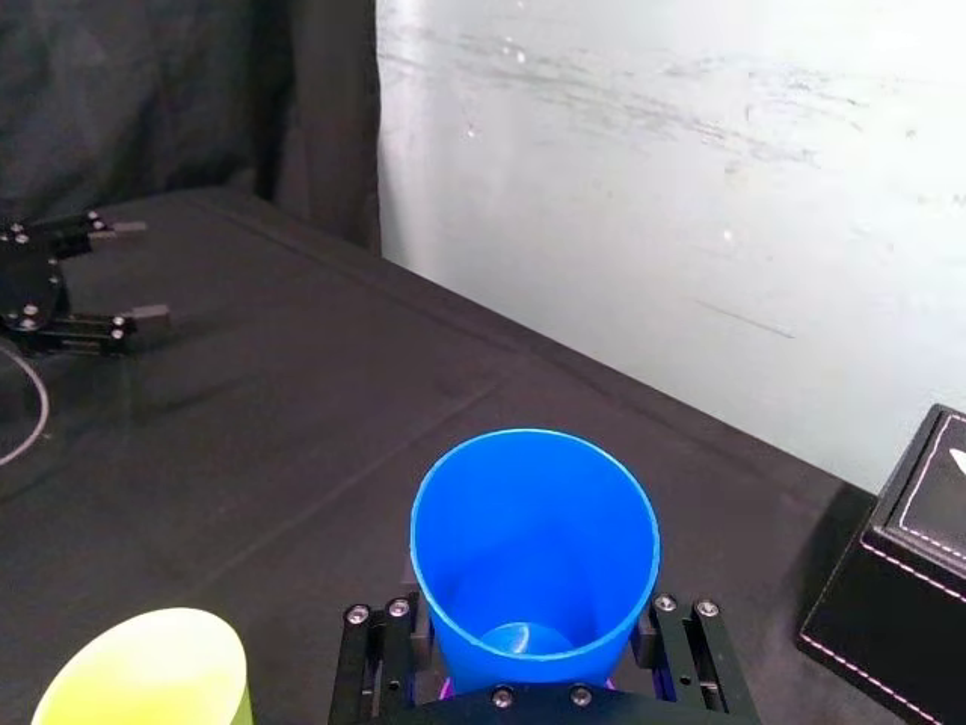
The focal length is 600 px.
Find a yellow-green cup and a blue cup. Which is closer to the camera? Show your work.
Yellow-green cup: at (135, 668), depth: about 22.1 cm
Blue cup: at (536, 546), depth: about 18.1 cm
Comparison: 18.1 < 22.1
Answer: blue cup
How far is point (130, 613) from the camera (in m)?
0.31
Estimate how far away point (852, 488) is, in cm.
40.5
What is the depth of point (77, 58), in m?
0.66
